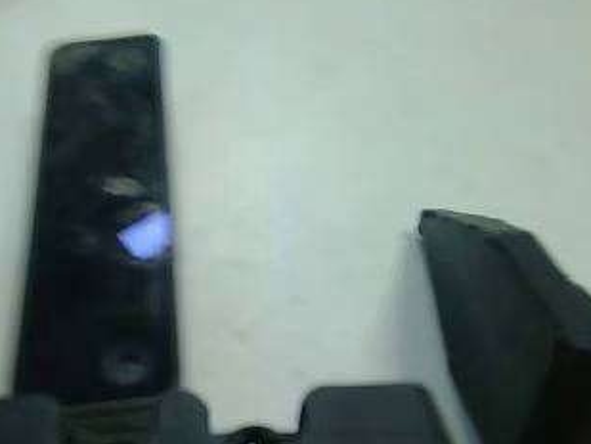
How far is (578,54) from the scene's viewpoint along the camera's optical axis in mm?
156

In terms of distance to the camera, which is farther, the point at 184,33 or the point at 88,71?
the point at 184,33

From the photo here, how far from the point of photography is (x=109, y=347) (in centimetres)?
8.8

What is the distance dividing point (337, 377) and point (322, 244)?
2.9 centimetres

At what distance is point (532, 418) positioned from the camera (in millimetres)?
82

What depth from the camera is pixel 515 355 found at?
0.087 meters

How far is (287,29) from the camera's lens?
15.9cm

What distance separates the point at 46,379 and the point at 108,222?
0.103 feet

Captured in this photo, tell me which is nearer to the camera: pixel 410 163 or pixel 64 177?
pixel 64 177

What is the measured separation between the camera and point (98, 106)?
0.121 m

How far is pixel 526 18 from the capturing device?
16.4 centimetres

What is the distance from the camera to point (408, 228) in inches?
4.84

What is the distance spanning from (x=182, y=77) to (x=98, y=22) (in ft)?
0.116

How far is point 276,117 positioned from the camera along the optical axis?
140 mm

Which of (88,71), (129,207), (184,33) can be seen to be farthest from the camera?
(184,33)

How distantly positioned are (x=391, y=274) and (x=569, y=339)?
0.138 ft

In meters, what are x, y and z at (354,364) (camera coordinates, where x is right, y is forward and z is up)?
(0.011, 0.105, -0.026)

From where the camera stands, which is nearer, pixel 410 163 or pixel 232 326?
pixel 232 326

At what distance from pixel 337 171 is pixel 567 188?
0.047 meters

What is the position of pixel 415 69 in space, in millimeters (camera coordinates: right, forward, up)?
(29, 151, 37)

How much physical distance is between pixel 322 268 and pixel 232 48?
0.232 feet

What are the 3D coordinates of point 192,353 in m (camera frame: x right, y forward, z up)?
(-0.019, 0.103, -0.025)

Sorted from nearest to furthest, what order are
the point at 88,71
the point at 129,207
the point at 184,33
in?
1. the point at 129,207
2. the point at 88,71
3. the point at 184,33
